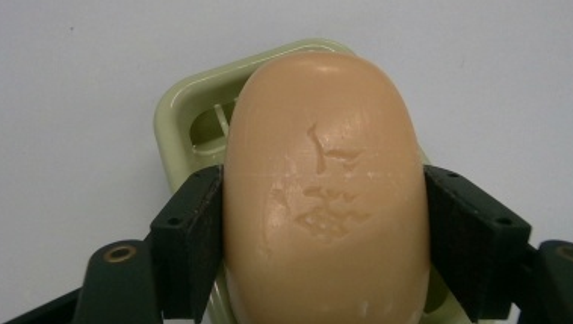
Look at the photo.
Does the gap between the lens and the pale green soap dish at column 186, row 117 exceed 2 inches? Answer yes or no.
Answer: yes
what depth is the spot at pixel column 9, row 94 at
Use inches.
Answer: 6.5 inches
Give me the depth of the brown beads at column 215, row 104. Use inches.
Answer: no brown beads in this image
